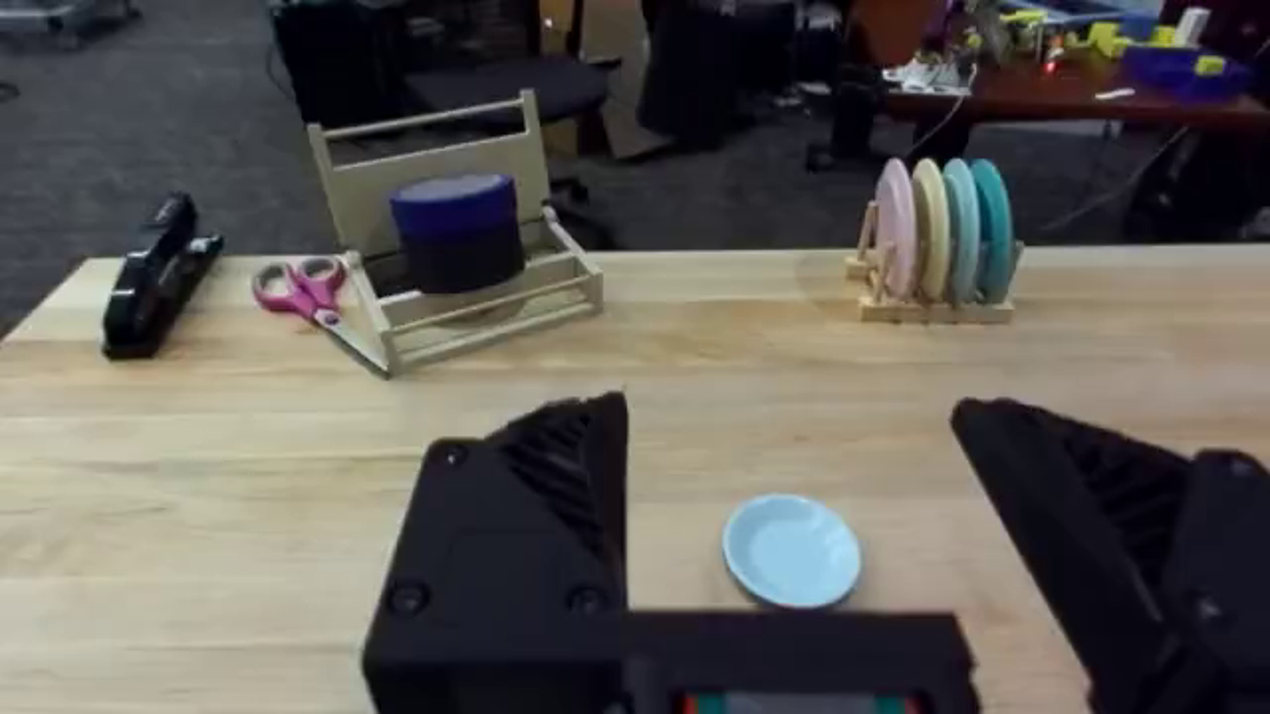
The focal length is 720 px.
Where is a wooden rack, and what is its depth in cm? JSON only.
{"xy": [435, 348], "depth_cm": 57.6}
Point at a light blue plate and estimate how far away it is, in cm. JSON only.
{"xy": [792, 550], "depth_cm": 42.9}
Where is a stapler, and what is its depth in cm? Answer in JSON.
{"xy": [161, 274], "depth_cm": 62.1}
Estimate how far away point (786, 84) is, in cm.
358.3
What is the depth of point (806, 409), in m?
0.531
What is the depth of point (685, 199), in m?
2.754
